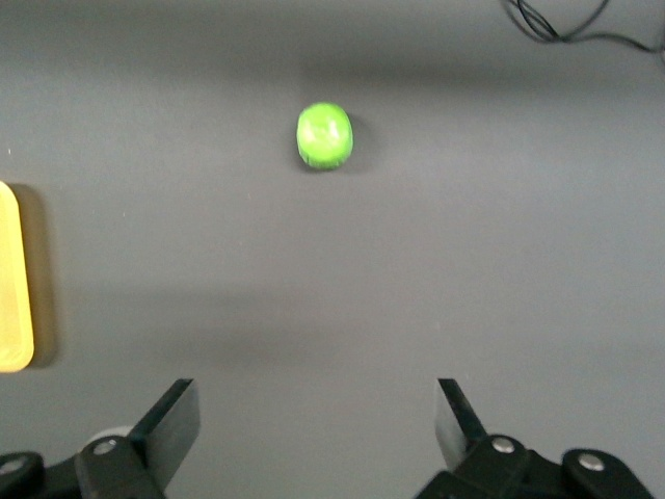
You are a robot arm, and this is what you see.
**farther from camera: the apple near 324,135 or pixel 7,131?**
pixel 7,131

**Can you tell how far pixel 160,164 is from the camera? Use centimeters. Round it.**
53 centimeters

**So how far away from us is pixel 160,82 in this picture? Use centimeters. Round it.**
51 centimeters

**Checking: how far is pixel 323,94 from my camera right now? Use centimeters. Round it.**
51 centimeters

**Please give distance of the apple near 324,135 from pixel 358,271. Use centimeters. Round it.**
18 centimeters

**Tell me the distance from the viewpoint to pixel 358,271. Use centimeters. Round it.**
54 centimeters

